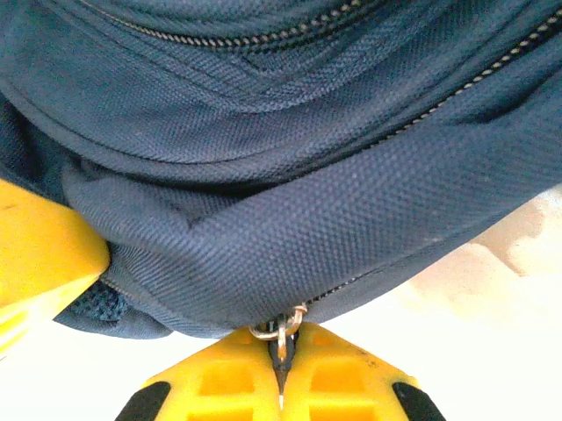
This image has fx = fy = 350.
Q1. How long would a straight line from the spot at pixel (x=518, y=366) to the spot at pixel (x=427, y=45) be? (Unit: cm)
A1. 12.1 cm

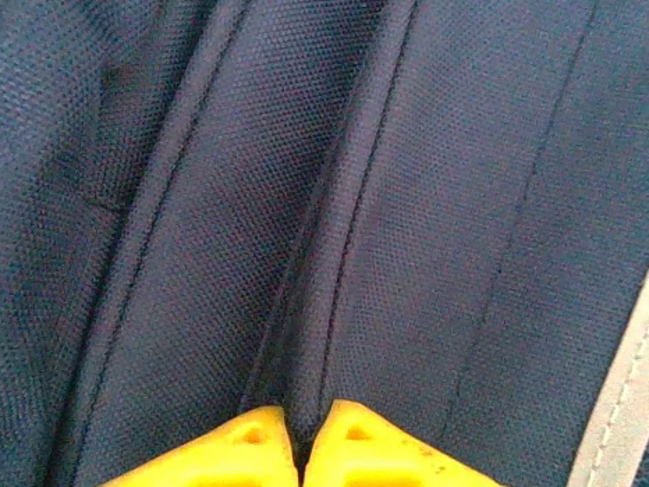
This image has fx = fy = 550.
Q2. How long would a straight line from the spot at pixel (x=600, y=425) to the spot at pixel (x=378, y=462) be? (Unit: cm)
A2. 6.4 cm

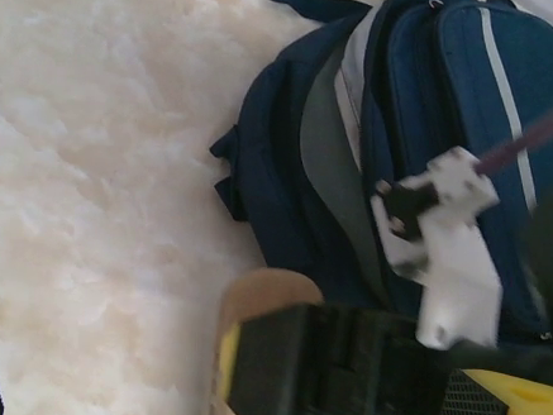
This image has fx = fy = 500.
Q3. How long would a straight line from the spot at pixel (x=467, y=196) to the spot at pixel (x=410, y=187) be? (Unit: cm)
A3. 2.3 cm

